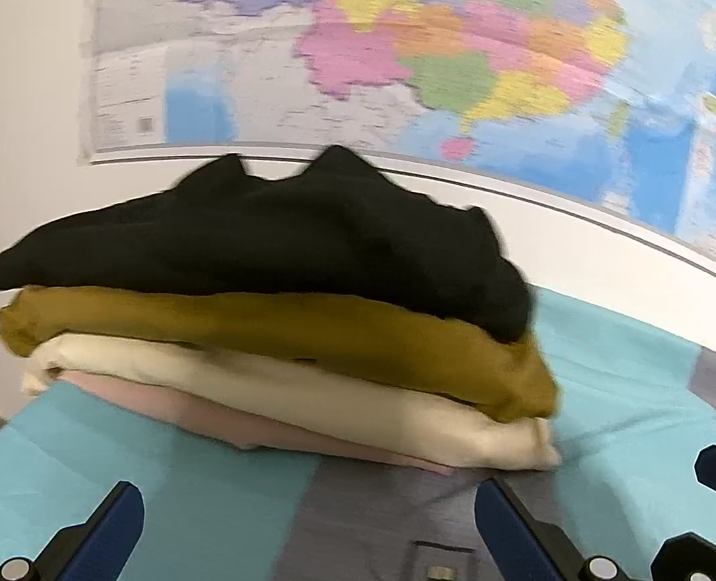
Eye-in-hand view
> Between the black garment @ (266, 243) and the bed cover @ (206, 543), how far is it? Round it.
Straight line: 17 centimeters.
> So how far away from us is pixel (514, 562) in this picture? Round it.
8 centimeters, roughly.
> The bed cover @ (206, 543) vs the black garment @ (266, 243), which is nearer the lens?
That's the bed cover.
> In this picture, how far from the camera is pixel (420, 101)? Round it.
Maybe 40 centimeters.
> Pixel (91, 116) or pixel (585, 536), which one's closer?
Pixel (585, 536) is closer to the camera.
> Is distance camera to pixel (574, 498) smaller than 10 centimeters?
no
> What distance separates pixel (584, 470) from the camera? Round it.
25 centimeters, roughly.
